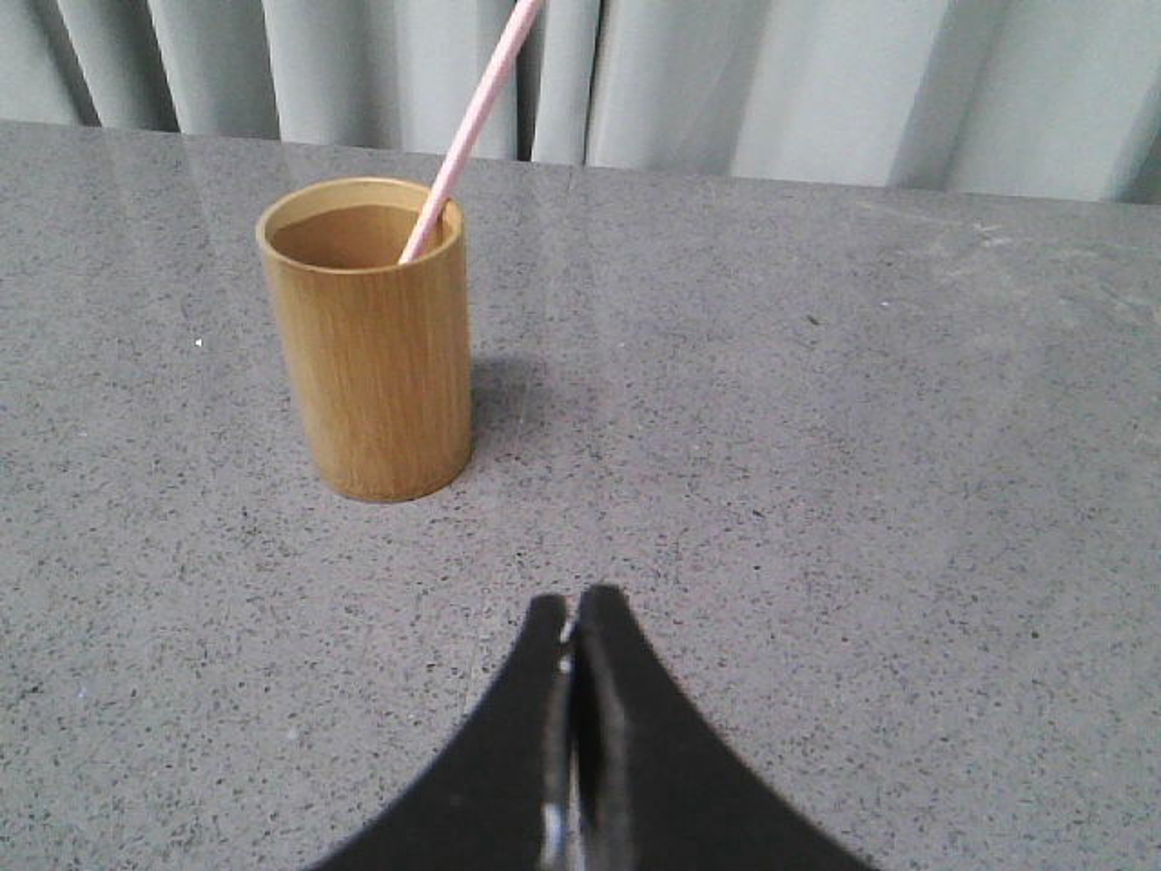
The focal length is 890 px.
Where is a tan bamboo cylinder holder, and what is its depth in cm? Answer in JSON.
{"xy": [372, 327], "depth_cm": 35.3}
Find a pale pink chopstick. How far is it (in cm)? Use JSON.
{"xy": [501, 62], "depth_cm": 36.3}
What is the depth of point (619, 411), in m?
0.483
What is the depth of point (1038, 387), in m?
0.513
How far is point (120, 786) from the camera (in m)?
0.319
